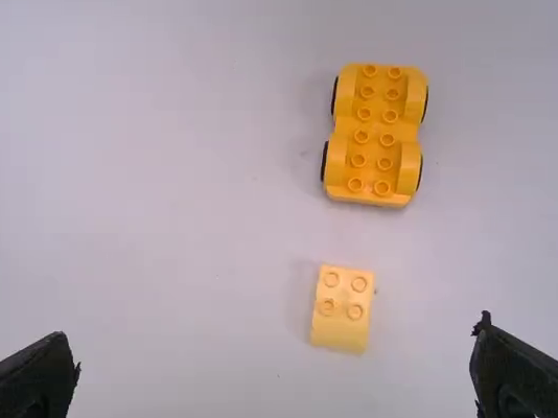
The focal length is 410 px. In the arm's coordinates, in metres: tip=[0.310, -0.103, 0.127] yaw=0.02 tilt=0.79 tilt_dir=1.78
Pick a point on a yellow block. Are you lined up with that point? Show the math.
Yellow block: at (341, 315)
Going straight down, the gripper lands at: (321, 343)
Offset right in the picture ~ 0.012 m
Offset up in the picture ~ 0.016 m
Picture right, in the arm's axes = (cos(yaw), sin(yaw)) = (cos(0.02), sin(0.02)) = (1.000, 0.020)
Picture up, in the arm's axes = (-sin(yaw), cos(yaw)) = (-0.020, 1.000)
Move = offset right * picture right + offset up * picture up = 0.012 * (1.000, 0.020) + 0.016 * (-0.020, 1.000) = (0.012, 0.016) m
New position = tip + move = (0.310, -0.103) + (0.012, 0.016) = (0.322, -0.087) m
Distance to move = sqrt(0.012**2 + 0.016**2) = 0.02000 m
Lined up (within 0.02 m)? 0.02000 >= 0.02, so no
